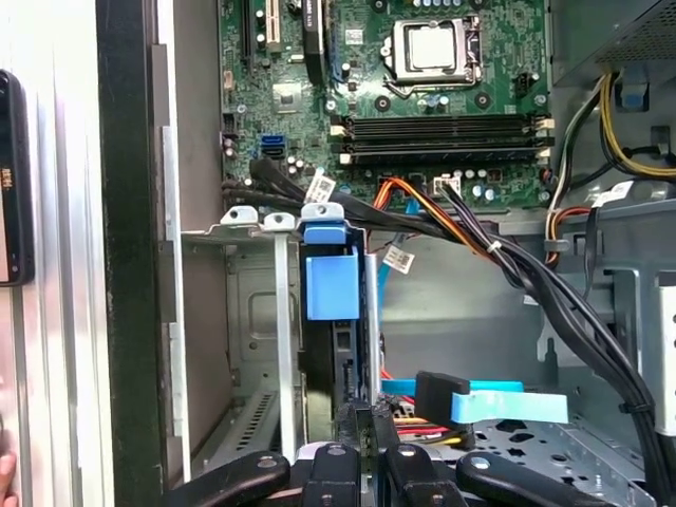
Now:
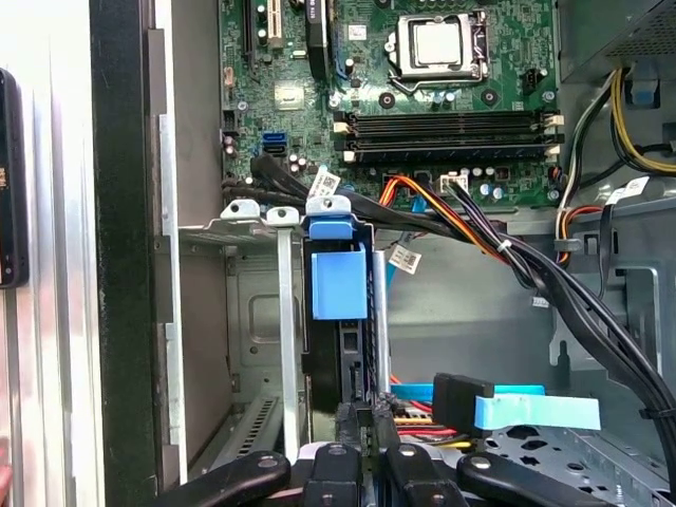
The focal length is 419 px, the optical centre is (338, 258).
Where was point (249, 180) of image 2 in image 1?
[248, 181]
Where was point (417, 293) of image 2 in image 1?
[411, 291]
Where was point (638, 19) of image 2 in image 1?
[625, 28]
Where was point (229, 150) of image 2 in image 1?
[229, 152]
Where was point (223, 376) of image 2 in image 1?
[224, 371]
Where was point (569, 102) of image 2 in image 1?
[561, 105]
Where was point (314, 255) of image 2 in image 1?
[308, 259]
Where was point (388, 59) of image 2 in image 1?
[384, 63]
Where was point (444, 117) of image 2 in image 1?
[438, 120]
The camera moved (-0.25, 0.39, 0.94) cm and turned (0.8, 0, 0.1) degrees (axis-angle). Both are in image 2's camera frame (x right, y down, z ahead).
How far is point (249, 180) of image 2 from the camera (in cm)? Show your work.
Match in image 1: (248, 181)
Lens distortion: small
With the camera's turn undone = (248, 181) rotated by (-0.8, 0, -0.1) degrees = (248, 187)
Disparity in y = 187 − 180 = 7 px, too small to triangulate
Depth ≈ 29.1 cm
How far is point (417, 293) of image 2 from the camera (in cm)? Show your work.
Match in image 1: (411, 291)
Lens distortion: small
With the camera's turn undone = (411, 291) rotated by (-0.8, 0, -0.1) degrees = (411, 297)
Disparity in x = 411 − 417 = -6 px, too small to triangulate
Depth ≈ 31.8 cm
